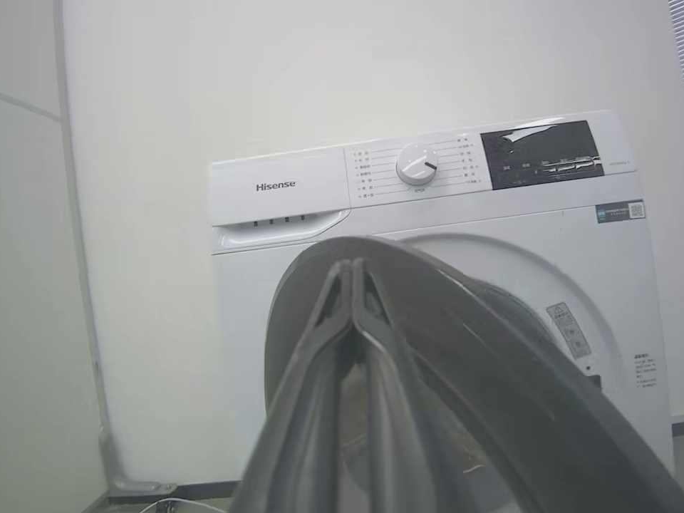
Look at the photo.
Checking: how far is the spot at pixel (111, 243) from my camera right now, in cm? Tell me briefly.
Looking through the camera, the spot at pixel (111, 243) is about 115.3 centimetres away.

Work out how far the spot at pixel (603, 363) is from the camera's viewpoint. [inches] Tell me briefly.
From the viewpoint of this photo, the spot at pixel (603, 363) is 17.9 inches away.

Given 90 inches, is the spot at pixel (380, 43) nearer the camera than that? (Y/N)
Y

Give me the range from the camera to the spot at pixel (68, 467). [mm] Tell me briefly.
The camera sees the spot at pixel (68, 467) at a depth of 1019 millimetres.

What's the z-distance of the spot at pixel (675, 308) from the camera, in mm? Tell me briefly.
The range from the camera to the spot at pixel (675, 308) is 972 millimetres.

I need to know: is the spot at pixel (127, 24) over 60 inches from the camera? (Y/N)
N

